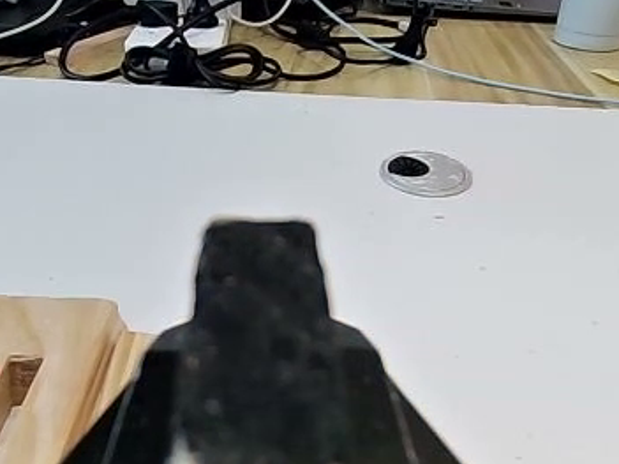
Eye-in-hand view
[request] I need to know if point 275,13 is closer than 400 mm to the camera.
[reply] no
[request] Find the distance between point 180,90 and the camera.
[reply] 457 mm
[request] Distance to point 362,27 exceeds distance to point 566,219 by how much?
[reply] 340 mm
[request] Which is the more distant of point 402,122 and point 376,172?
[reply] point 402,122
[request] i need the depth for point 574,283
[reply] 280 mm
